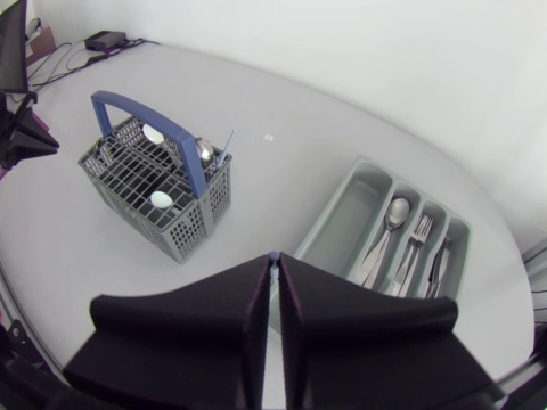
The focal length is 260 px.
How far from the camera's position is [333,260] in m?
0.411

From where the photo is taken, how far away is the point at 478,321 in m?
0.354

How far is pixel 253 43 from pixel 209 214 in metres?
0.600

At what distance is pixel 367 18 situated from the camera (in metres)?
0.478

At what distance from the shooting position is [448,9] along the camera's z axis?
34.9cm

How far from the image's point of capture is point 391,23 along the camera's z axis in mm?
456

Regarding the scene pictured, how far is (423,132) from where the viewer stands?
2.044ft

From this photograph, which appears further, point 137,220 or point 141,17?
point 141,17

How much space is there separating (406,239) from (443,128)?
0.391 m

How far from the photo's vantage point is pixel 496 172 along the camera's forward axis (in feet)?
1.814

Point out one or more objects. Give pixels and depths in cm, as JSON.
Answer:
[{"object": "organizer", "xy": [348, 216], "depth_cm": 46.1}]

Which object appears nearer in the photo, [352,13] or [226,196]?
[226,196]

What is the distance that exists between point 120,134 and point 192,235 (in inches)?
8.15

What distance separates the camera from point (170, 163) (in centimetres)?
34.1

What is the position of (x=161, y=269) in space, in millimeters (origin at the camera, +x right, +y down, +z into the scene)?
(-177, 103, 374)

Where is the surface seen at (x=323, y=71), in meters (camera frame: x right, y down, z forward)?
(0.139, -0.376, 0.653)

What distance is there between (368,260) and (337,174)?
0.192 m

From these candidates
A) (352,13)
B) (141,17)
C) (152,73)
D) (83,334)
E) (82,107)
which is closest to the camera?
(83,334)
